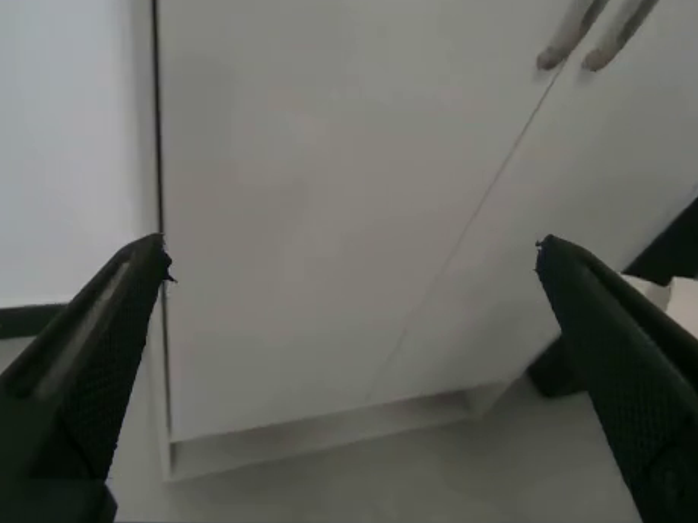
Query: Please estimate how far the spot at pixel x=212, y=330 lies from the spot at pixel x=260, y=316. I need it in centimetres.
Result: 3.9 cm
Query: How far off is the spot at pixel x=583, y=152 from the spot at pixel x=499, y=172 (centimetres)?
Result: 8.1 cm
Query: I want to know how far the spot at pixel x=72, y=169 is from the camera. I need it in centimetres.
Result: 53.5 cm
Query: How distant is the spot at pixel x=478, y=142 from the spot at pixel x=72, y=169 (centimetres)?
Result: 43.7 cm
